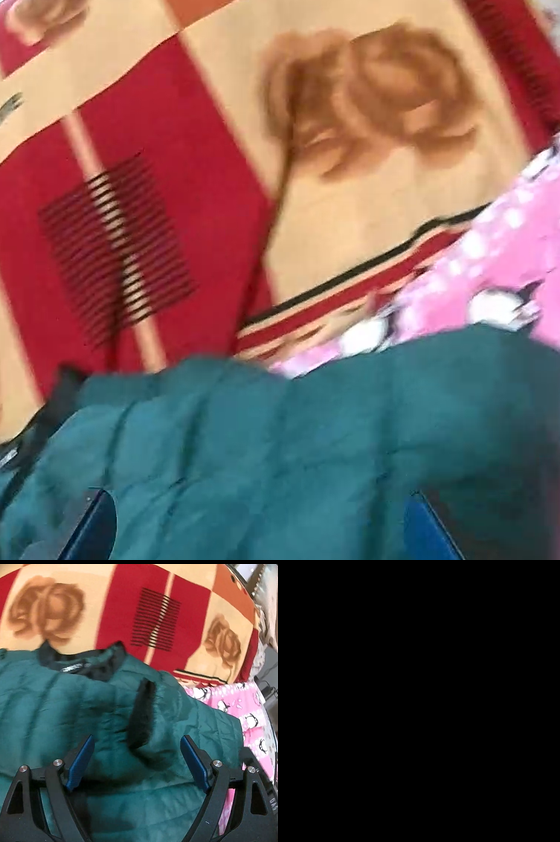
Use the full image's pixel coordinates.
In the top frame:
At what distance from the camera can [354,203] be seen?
1.166 ft

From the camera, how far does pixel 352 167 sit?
36.4cm

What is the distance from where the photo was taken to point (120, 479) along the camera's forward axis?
0.20 m

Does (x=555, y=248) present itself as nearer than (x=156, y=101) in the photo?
Yes

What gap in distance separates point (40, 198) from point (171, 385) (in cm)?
22.4

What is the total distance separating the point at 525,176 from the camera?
28.3 cm

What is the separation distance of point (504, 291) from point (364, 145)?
16.9 centimetres

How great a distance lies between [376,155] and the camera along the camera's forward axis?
1.188 feet

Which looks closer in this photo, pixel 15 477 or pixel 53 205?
pixel 15 477

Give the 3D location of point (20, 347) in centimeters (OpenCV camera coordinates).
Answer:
(-23.5, 5.3, 36.8)

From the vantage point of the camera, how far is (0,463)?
30.9 cm

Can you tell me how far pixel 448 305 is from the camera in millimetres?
281

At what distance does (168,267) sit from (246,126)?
134 millimetres

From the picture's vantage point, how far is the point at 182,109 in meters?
0.37

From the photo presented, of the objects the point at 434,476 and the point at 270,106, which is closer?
the point at 434,476

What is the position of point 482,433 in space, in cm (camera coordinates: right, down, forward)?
(7.5, 5.3, 15.0)

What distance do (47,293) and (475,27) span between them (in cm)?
44.0
